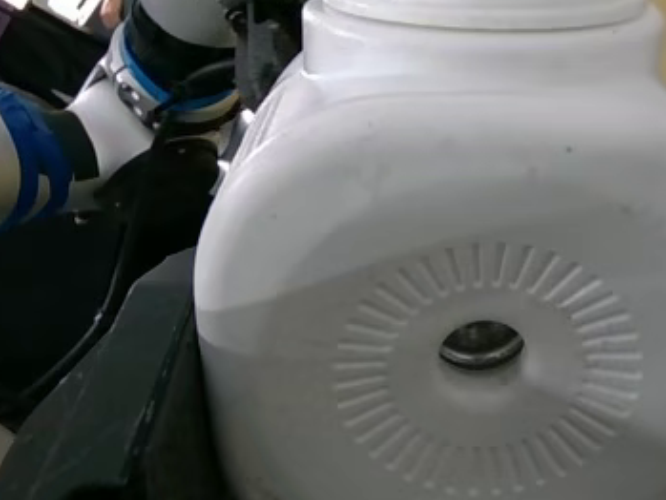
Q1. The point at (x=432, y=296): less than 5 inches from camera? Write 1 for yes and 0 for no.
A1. 1

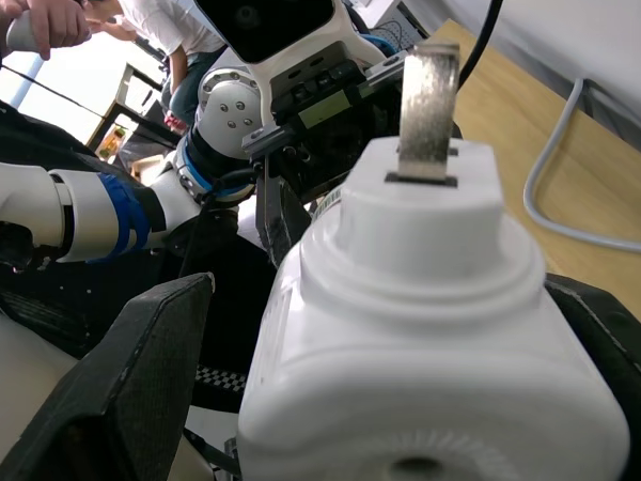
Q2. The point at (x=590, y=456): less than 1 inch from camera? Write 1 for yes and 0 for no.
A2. 0

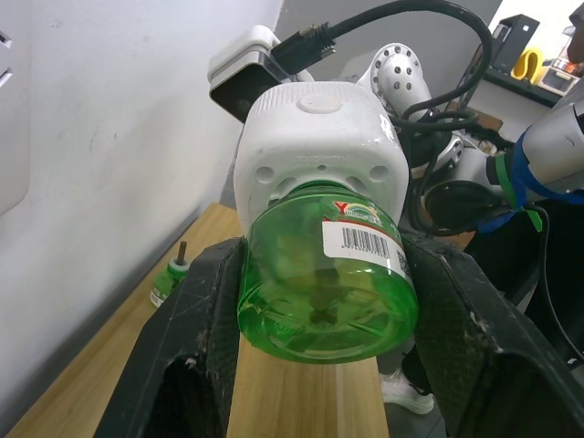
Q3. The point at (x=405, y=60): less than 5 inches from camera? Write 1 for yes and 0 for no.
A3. 0

